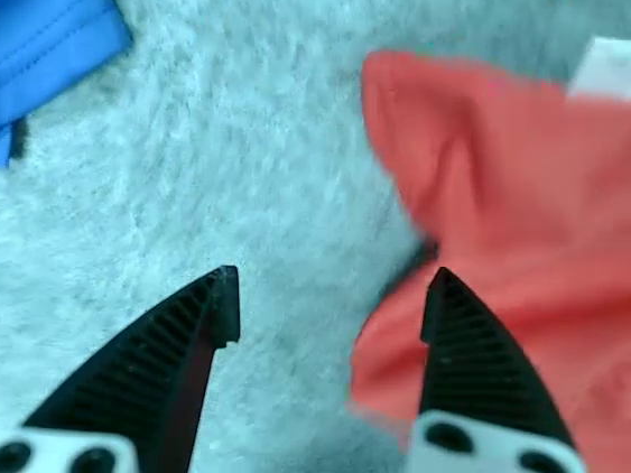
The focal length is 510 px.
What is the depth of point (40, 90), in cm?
17.8
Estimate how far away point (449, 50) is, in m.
0.175
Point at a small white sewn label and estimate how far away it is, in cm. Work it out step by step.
Pixel: (602, 75)
Opposite edges: (599, 96), (603, 37)
Size in the image = √((603 - 599)² + (96 - 37)²) = 59 px
True size ≈ 2.1 cm
Depth = focal length · true size / size in the image = 510 · 2.1 / 59 = 18.2 cm
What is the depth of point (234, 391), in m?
0.239
